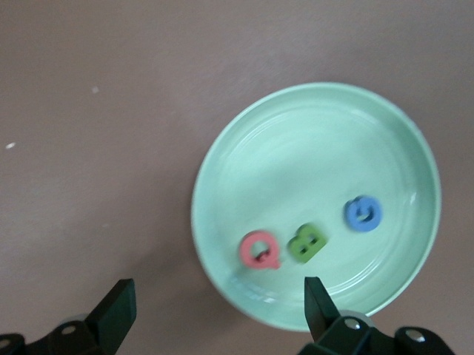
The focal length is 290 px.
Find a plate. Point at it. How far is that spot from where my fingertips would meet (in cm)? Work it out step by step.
Where the fingertips would meet: at (219, 282), depth ≈ 16.4 cm
Plate: at (296, 149), depth ≈ 23.9 cm
Forward = object depth - fingertip depth = 23.9 - 16.4 = 7.5 cm
Right of the fingertips ≈ 5.9 cm
Down from the fingertips ≈ -8.5 cm
Total distance = √(forward² + right² + down²) = √(7.5² + 5.9² + (-8.5)²) = 12.8 cm
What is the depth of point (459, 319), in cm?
27.1
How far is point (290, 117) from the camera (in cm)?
23.4
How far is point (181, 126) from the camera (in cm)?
23.5
